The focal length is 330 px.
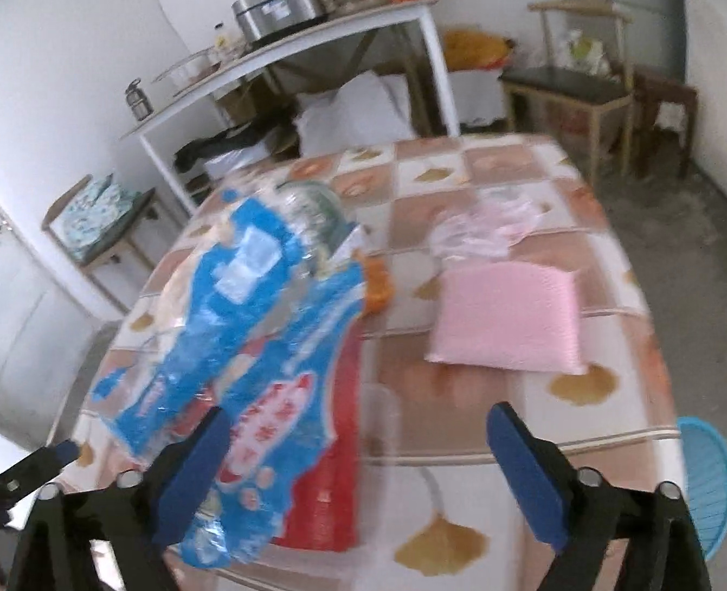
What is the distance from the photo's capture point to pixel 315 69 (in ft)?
5.21

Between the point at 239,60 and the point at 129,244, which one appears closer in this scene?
the point at 239,60

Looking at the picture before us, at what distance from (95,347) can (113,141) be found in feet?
3.60

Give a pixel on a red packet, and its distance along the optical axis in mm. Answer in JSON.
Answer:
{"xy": [327, 503], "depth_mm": 139}

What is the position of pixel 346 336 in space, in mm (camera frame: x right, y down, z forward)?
(-10, 24, 194)

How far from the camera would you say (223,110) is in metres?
1.55

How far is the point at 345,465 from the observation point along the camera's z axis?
0.15 m

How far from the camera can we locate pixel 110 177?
1203 millimetres

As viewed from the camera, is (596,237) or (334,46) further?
(334,46)

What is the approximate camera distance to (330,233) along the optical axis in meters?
0.27

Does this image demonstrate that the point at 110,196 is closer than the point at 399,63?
Yes

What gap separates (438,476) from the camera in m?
0.17

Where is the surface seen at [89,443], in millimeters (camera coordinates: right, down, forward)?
(-324, 167, 264)

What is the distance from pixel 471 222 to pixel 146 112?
1.31 meters

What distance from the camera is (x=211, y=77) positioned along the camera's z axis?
0.79 m

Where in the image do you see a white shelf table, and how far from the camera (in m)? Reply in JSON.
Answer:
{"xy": [306, 37], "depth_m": 0.703}

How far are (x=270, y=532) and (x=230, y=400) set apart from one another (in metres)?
0.09

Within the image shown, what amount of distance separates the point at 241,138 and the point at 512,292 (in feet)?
4.18

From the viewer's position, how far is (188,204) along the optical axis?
1.26m

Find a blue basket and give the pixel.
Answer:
(706, 481)
